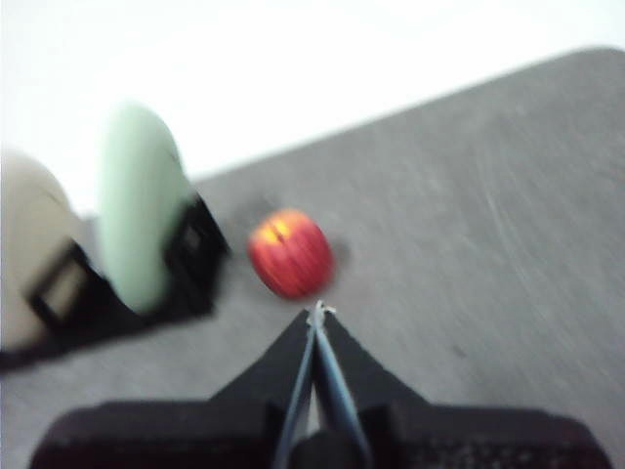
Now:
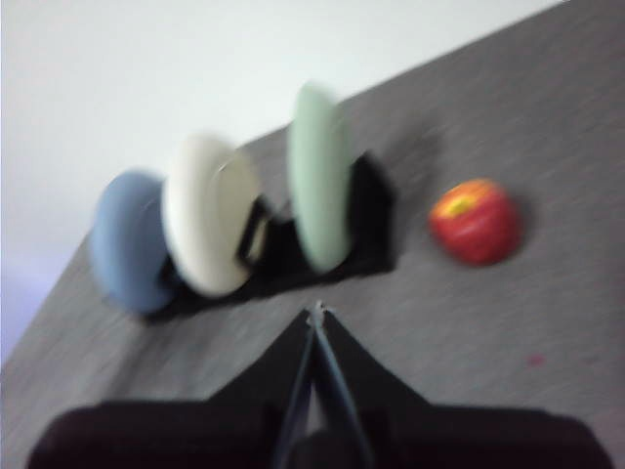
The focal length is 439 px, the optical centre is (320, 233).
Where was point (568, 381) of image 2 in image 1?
hidden
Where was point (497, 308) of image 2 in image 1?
hidden
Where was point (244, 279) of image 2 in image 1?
[37, 336]
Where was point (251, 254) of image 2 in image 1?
[52, 305]
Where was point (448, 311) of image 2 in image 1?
[264, 344]
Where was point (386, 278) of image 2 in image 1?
[207, 323]
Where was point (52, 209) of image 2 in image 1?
out of view
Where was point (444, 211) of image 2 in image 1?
[265, 236]
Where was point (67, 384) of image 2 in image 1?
out of view
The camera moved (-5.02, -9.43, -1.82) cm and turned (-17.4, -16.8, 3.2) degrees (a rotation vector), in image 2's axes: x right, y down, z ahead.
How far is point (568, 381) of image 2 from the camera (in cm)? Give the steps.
Same point in image 1: hidden, so can't triangulate
Estimated depth ≈ 31.7 cm
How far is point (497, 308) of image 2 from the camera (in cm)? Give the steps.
Same point in image 1: hidden, so can't triangulate
Estimated depth ≈ 38.2 cm
